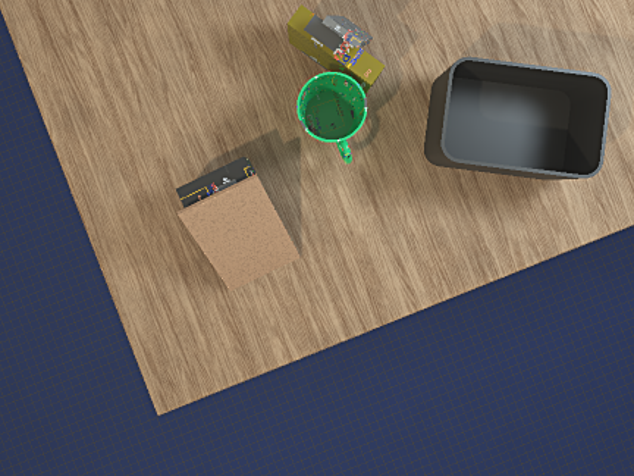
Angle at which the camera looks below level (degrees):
86°
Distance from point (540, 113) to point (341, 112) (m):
0.285 metres
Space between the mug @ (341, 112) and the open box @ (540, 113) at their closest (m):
0.095 metres
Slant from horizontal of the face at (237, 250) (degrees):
44°
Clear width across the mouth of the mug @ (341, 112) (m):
0.084 metres
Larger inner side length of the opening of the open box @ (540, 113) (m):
0.195 metres
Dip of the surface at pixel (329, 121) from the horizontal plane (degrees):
0°
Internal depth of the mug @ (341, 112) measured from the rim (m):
0.109 metres
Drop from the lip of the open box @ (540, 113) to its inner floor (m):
0.128 metres
